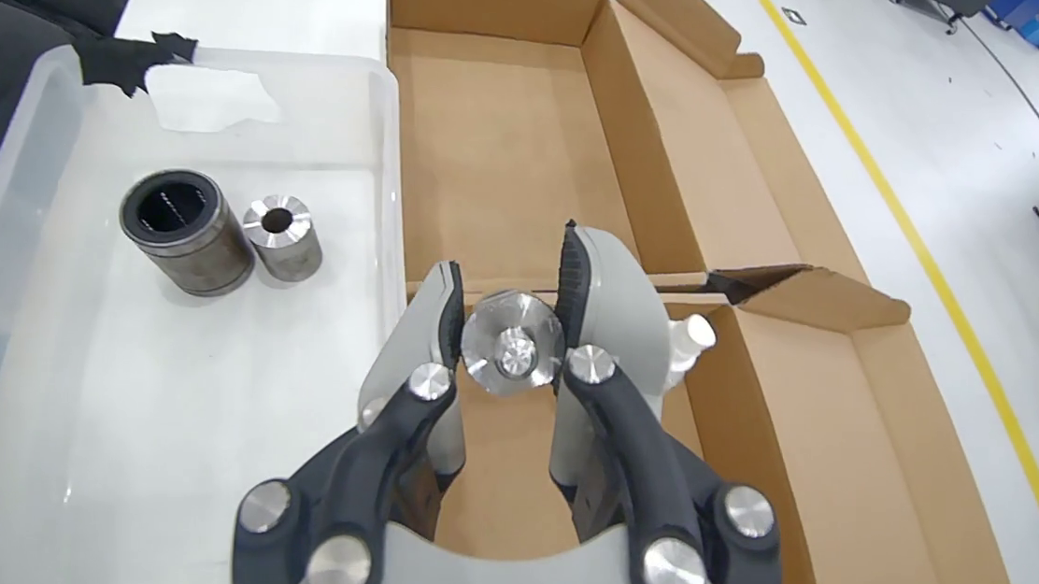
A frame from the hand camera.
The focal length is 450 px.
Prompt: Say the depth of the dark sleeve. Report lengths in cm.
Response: 23.8 centimetres

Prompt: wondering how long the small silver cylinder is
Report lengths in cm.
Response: 6.0 centimetres

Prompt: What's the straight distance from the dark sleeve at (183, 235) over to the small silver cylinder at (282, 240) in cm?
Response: 5.0 centimetres

